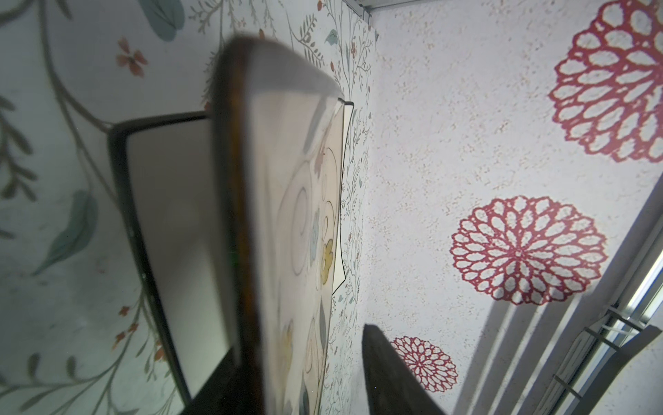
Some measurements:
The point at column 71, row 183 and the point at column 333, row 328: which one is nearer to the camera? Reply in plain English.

Looks like the point at column 71, row 183.

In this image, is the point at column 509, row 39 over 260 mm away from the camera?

Yes.

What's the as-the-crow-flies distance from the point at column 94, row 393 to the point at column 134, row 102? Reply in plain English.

About 113 mm, straight-line.

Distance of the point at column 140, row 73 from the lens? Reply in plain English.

Estimated at 92 mm.

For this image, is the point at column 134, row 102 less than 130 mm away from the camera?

Yes.

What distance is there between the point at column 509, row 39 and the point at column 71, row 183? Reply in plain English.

Straight line: 490 mm.

